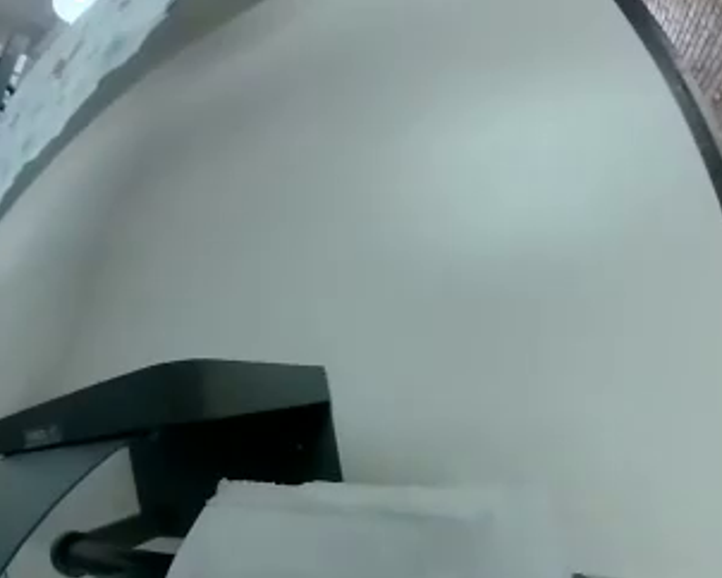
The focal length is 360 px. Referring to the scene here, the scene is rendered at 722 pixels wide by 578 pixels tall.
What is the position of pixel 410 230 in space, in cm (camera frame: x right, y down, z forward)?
(2.6, -3.1, 19.6)

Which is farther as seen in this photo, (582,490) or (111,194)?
(111,194)

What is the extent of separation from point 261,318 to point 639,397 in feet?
0.68

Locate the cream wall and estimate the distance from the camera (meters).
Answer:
(500, 211), 0.181 meters

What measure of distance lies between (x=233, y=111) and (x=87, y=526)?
1.297 feet

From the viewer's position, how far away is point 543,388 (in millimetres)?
150

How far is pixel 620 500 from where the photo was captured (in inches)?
4.81

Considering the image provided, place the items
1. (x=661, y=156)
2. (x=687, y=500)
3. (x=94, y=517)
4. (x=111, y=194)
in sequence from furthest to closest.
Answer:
(x=111, y=194)
(x=94, y=517)
(x=661, y=156)
(x=687, y=500)

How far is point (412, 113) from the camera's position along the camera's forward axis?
0.22 metres

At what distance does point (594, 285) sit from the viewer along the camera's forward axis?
0.511 feet

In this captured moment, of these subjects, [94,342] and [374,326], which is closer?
[374,326]

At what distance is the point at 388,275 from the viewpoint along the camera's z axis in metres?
0.19

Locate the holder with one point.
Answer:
(168, 431)

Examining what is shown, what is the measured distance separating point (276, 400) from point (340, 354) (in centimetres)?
5.6

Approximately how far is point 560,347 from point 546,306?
2.0cm

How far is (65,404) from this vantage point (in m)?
0.12

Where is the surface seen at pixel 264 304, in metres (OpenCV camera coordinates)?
(-0.059, 0.008, 0.217)

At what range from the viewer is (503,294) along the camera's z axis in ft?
0.56

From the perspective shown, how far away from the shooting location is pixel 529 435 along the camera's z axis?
5.75 inches
